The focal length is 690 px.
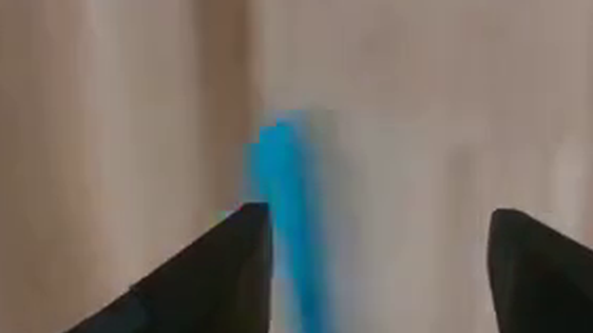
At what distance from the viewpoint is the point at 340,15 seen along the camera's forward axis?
172mm

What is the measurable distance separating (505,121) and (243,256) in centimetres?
11.6

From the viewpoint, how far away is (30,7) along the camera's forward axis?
172mm

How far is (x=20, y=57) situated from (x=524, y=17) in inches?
5.10

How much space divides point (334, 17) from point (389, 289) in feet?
0.259

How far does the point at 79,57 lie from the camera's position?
17.6 cm

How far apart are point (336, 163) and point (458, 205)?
0.119 ft

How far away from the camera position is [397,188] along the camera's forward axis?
0.613 feet

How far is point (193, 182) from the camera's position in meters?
0.186

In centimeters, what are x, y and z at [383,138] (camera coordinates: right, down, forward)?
(2.3, -0.8, 18.2)

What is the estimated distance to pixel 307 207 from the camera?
0.188m

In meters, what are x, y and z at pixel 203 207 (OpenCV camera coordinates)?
(-0.025, 0.011, 0.189)

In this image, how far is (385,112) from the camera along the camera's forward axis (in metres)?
0.180

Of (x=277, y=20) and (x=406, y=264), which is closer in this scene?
(x=277, y=20)

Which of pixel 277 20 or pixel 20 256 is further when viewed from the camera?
pixel 20 256

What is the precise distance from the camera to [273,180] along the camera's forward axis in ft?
0.602

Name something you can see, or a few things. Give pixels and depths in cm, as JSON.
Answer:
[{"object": "teal marker", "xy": [290, 256], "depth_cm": 19.1}]
